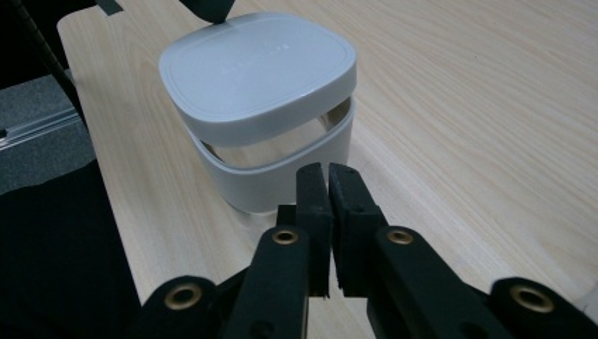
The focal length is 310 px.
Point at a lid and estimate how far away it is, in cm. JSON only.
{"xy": [258, 72], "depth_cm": 12.0}
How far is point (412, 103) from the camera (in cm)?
27.8
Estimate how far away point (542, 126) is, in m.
0.258
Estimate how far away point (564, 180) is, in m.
0.229
